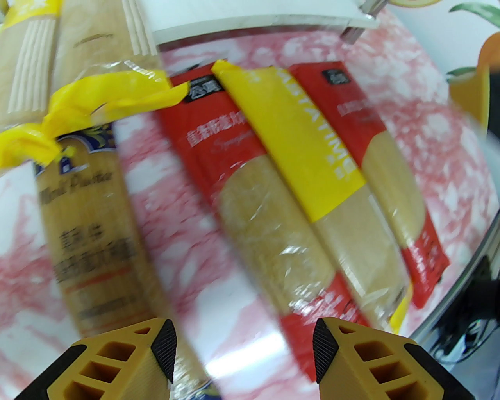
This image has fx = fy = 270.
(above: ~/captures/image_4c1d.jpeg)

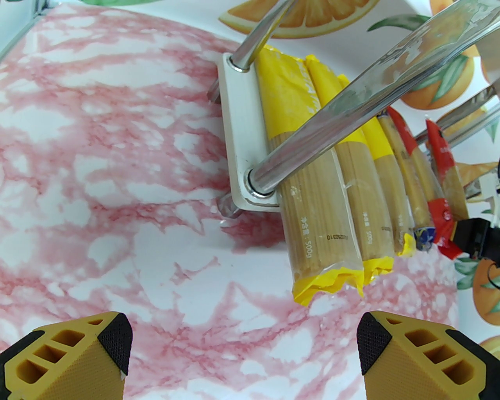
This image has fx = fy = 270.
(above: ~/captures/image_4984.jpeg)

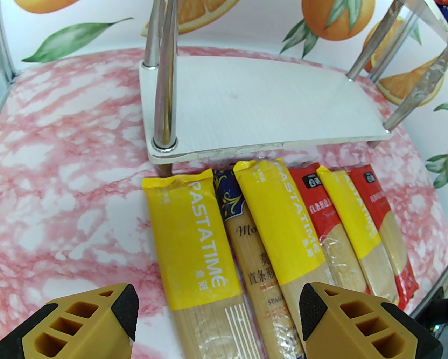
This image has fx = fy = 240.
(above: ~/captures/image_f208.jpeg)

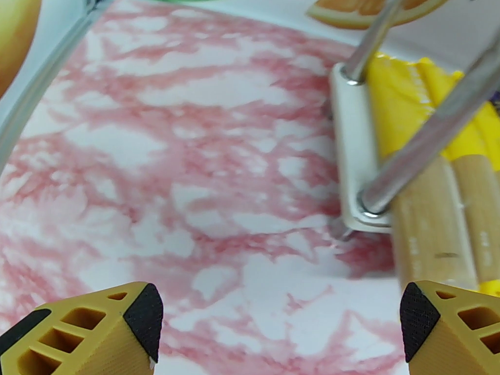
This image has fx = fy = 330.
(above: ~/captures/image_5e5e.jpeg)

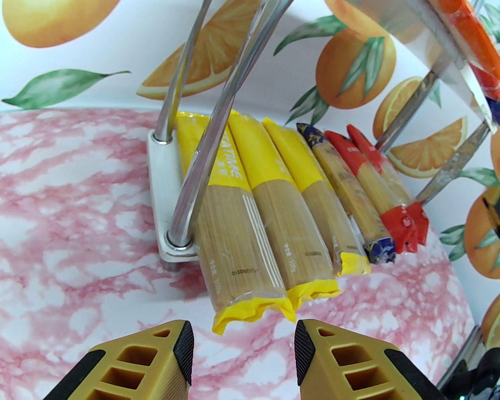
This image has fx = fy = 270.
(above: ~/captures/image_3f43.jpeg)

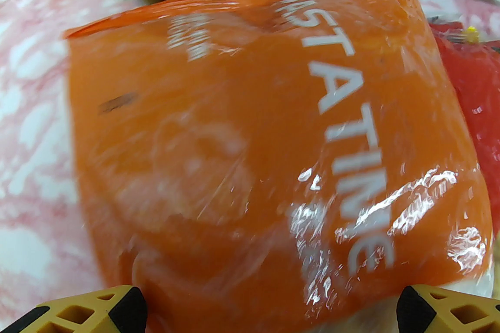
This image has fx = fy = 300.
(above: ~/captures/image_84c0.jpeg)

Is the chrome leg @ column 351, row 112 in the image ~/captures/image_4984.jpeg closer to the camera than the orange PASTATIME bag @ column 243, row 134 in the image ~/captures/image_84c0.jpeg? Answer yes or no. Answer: no
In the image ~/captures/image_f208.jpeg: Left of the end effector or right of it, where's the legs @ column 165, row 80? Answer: left
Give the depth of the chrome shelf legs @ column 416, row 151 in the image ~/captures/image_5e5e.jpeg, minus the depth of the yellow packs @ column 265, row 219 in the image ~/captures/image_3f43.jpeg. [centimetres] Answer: -9.5 cm
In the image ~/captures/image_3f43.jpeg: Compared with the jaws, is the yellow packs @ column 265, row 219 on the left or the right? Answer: right
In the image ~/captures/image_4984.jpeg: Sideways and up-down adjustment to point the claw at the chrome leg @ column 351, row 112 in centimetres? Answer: right 6.3 cm; up 6.8 cm
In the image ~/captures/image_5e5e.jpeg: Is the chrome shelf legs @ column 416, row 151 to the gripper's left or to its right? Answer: right
